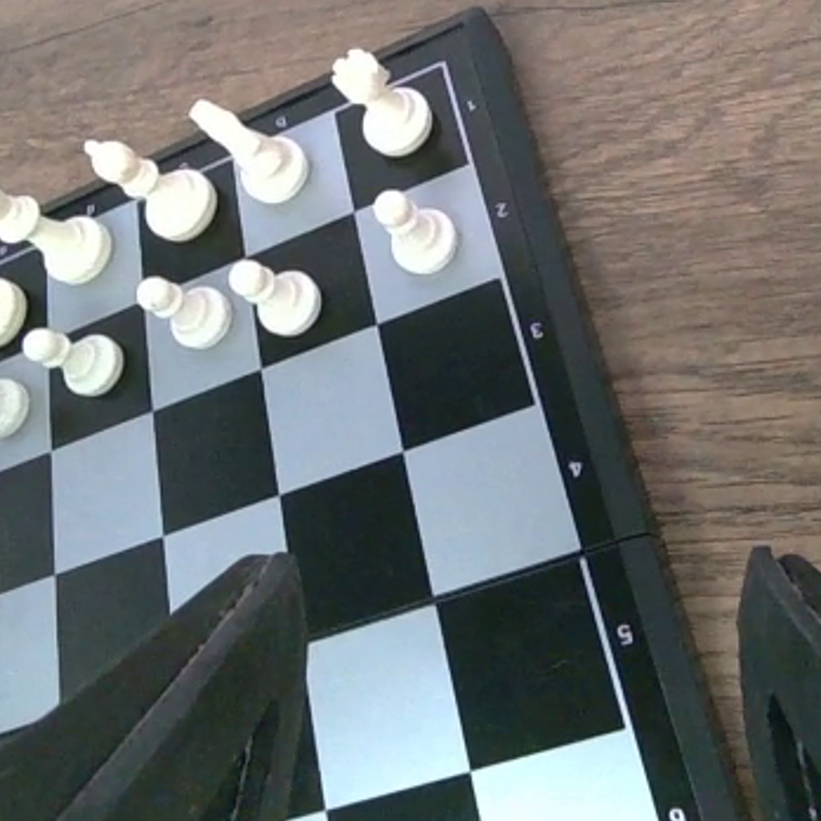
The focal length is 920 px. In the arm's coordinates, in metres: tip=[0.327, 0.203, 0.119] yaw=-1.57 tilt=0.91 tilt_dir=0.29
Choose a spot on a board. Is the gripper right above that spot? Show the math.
Board: at (428, 447)
Where the gripper would land: (681, 647)
Gap right in the picture: about -0.052 m
Gap up in the picture: about 0.041 m
Picture right, in the arm's axes = (cos(yaw), sin(yaw)) = (cos(-1.57), sin(-1.57)) = (0.001, -1.000)
Picture up, in the arm's axes = (-sin(yaw), cos(yaw)) = (1.000, 0.001)
Move = gap right * picture right + gap up * picture up = -0.052 * (0.001, -1.000) + 0.041 * (1.000, 0.001) = (0.041, 0.052) m
Target = tip + move = (0.327, 0.203) + (0.041, 0.052) = (0.368, 0.255) m
Length of the move = sqrt(0.041^2 + 0.052^2) = 0.066 m
Lined up (within 0.02 m)? 0.066 >= 0.02, so no
